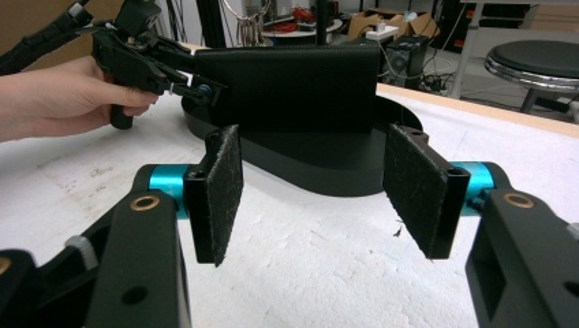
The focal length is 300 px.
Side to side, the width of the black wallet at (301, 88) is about 9.1 centimetres.
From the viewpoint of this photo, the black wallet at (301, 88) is 31.5 centimetres away.
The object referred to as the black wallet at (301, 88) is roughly 16.1 centimetres long.
